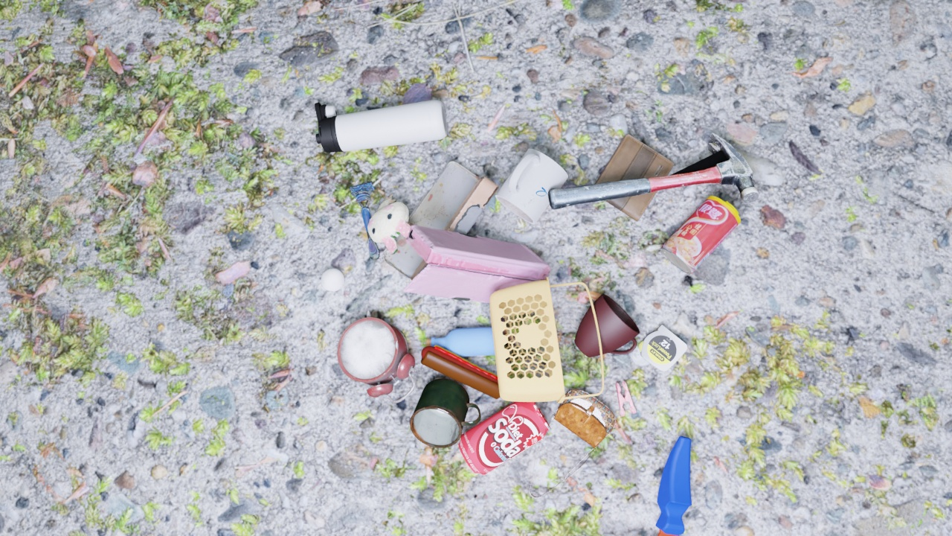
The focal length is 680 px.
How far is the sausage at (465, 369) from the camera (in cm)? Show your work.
Edge pixels: (422, 350), (498, 389)
Physical span ≈ 14.2 cm
Span in pixels = sqrt((498 - 422)^2 + (389 - 350)^2) = 85 px
Depth = focal length * physical span / span in pixels = 680 * 14.2 / 85 = 113.6 cm
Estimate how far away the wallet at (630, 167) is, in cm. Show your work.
Edge pixels: (650, 147), (612, 205)
Physical span ≈ 11.9 cm
Span in pixels = sqrt((650 - 612)^2 + (205 - 147)^2) = 69 px
Depth = focal length * physical span / span in pixels = 680 * 11.9 / 69 = 117.3 cm
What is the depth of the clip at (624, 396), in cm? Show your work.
Edge pixels: (618, 381), (624, 415)
Physical span ≈ 5.7 cm
Span in pixels = sqrt((624 - 618)^2 + (415 - 381)^2) = 35 px
Depth = focal length * physical span / span in pixels = 680 * 5.7 / 35 = 110.7 cm
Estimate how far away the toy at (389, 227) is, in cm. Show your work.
Edge pixels: (407, 206), (373, 241)
Physical span ≈ 8.4 cm
Span in pixels = sqrt((407 - 373)^2 + (241 - 206)^2) = 49 px
Depth = focal length * physical span / span in pixels = 680 * 8.4 / 49 = 116.6 cm
